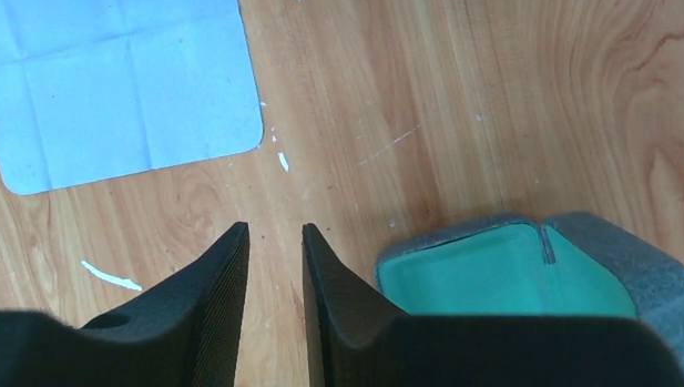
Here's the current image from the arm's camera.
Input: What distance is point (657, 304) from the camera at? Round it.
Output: Close to 0.13 m.
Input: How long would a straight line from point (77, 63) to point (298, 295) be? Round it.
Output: Best guess: 0.15 m.
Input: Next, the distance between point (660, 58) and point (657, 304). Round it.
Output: Looks like 0.11 m.
